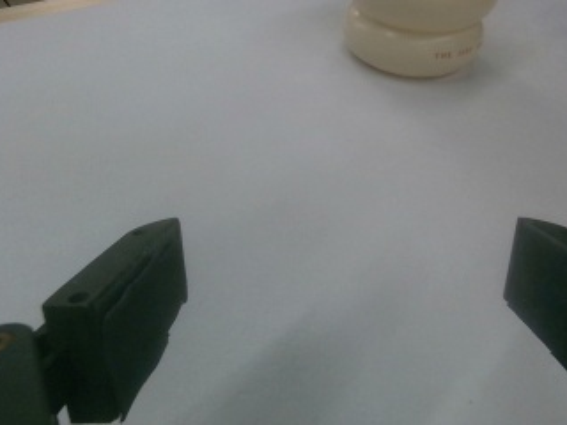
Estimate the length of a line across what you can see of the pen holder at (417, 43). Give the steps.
True size ≈ 9.3 cm
Opposite edges: (346, 38), (481, 38)
Apparent size = 481 - 346 = 135 px
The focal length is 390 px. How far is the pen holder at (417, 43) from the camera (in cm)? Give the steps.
Distance from the camera = focal length · true size / apparent size = 390 · 9.3 / 135 = 26.9 cm
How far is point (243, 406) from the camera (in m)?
0.128
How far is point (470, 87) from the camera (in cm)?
27.2
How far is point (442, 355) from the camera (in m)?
0.142
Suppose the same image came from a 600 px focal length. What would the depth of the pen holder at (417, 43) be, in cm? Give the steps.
Distance from the camera = focal length · true size / apparent size = 600 · 9.3 / 135 = 41.3 cm
